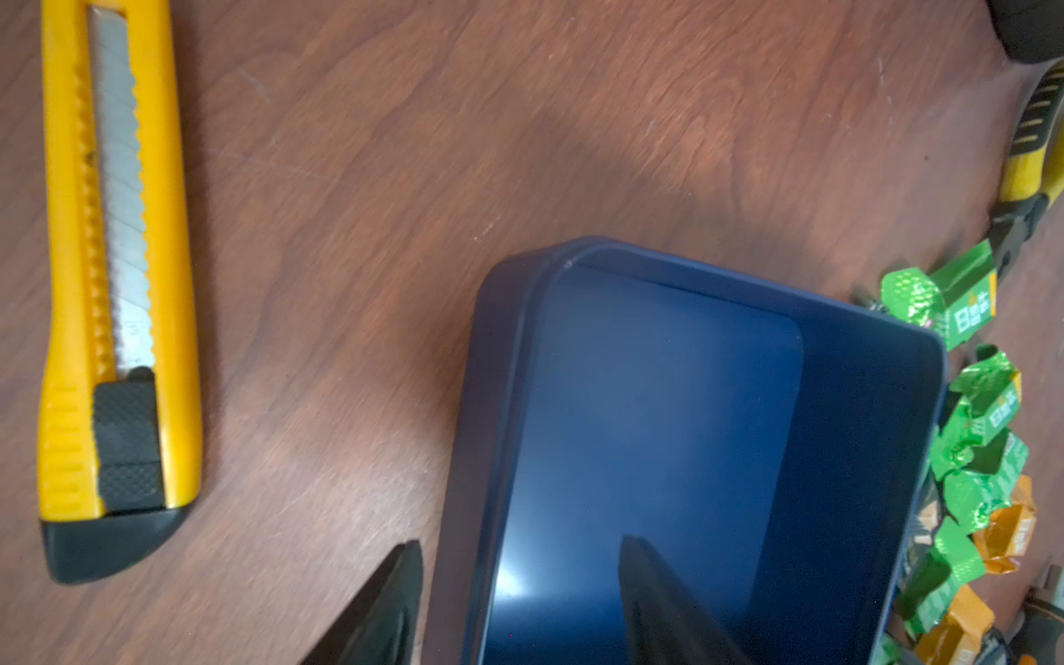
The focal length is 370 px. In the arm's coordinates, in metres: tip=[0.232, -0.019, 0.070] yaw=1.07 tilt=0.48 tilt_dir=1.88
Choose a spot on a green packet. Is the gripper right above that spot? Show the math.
Green packet: at (947, 301)
Where the gripper would land: (475, 453)
Offset right in the image ≈ 0.275 m
Offset up in the image ≈ 0.054 m
Image right, in the arm's axes = (cos(yaw), sin(yaw)) = (cos(1.07), sin(1.07)) = (0.480, 0.877)
Image up, in the arm's axes = (-sin(yaw), cos(yaw)) = (-0.877, 0.480)
Move = offset right × image right + offset up × image up = 0.275 × (0.480, 0.877) + 0.054 × (-0.877, 0.480) = (0.085, 0.267) m
New position = tip + move = (0.232, -0.019) + (0.085, 0.267) = (0.317, 0.248) m
Length of the move = √(0.085² + 0.267²) = 0.280 m
Lined up (within 0.02 m)? 0.280 ≥ 0.02, so no
